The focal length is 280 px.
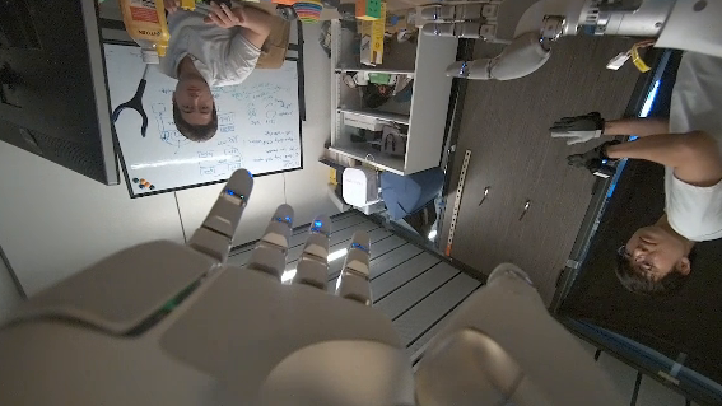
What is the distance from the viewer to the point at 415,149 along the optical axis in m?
2.054

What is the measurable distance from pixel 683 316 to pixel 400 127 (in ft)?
6.355

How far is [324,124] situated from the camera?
8.848 ft

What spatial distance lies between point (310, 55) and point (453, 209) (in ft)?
5.557

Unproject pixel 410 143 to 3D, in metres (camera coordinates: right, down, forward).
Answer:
(0.350, -0.384, 2.000)

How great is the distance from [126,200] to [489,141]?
2.539 m

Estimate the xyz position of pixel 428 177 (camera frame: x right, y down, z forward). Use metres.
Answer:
(0.522, -0.177, 2.179)

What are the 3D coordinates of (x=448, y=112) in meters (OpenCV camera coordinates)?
(0.670, -0.630, 2.173)

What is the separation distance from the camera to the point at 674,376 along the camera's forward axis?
1501mm

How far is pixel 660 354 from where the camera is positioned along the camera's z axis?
1.539m

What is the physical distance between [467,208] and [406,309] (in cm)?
90.5

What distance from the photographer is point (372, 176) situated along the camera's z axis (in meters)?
2.259

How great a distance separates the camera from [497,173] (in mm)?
2045

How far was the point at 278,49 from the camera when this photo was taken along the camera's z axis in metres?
1.607

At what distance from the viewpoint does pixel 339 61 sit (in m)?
2.403

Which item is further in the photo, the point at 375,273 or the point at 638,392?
the point at 375,273

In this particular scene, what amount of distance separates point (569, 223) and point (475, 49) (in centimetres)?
122.3

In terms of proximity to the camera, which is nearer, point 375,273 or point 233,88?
point 233,88

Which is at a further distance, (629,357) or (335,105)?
(335,105)

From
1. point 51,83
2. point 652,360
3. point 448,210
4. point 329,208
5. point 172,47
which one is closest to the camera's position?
point 51,83

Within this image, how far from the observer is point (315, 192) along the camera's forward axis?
285.3 cm

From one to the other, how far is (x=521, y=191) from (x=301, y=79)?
5.761ft

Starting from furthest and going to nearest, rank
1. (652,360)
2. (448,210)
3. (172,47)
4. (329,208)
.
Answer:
(329,208) → (448,210) → (652,360) → (172,47)
